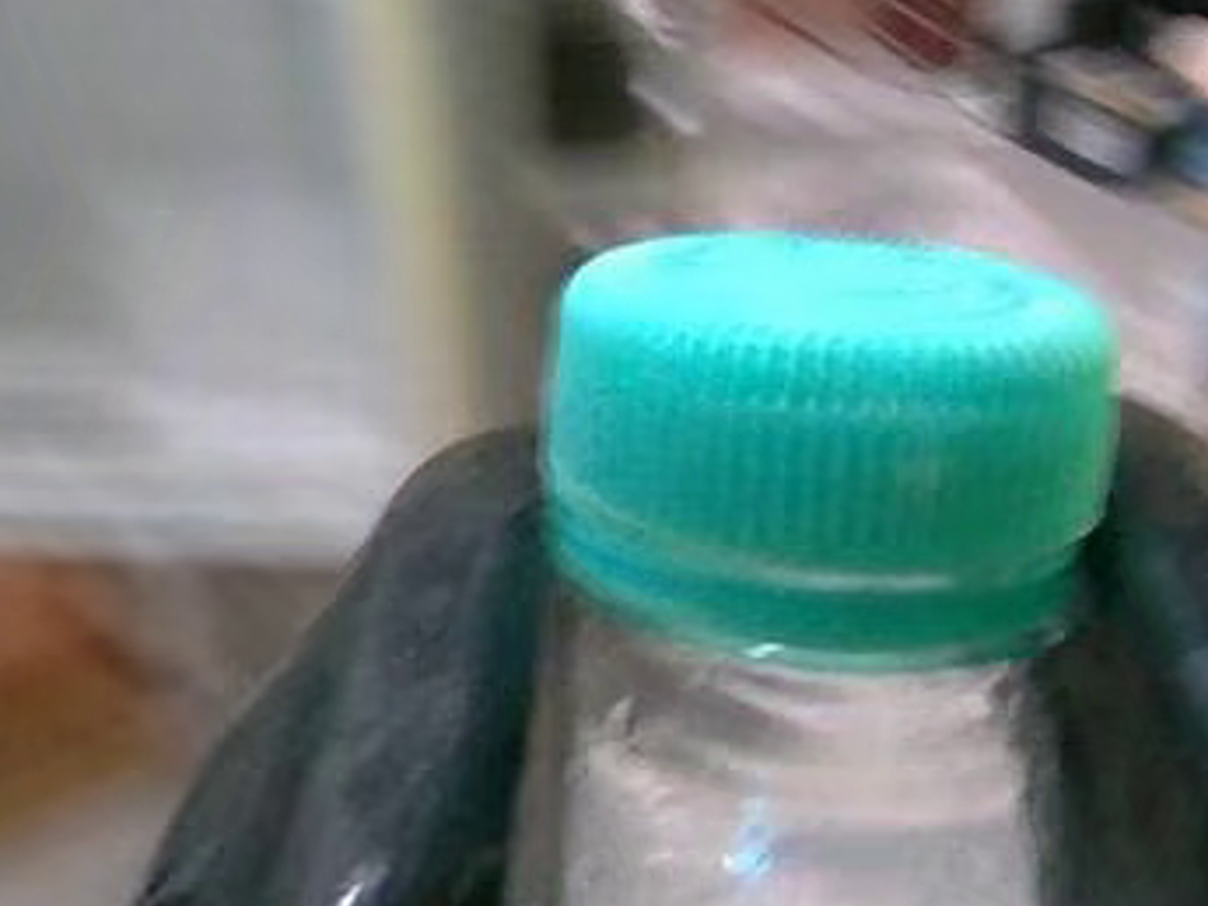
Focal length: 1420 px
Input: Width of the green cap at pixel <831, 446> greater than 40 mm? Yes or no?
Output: No.
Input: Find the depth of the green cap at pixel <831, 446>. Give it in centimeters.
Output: ~6.7 cm.
